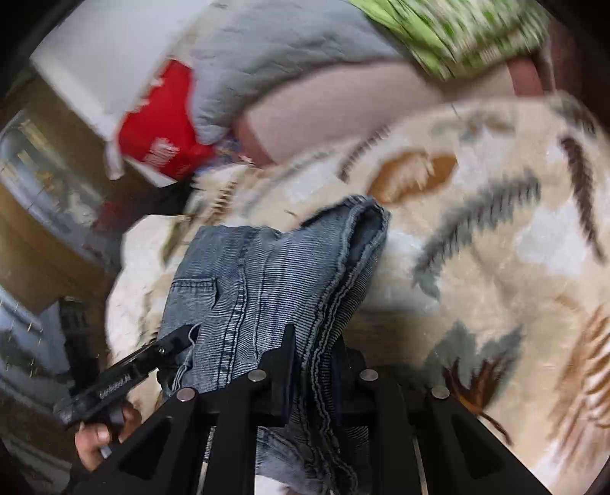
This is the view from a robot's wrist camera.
Where in the image can you see a red bag? If it isn't there, say "unknown". Answer: column 160, row 133
Which of the two, pixel column 330, row 189 or pixel column 258, row 158, is further from the camera? Answer: Pixel column 258, row 158
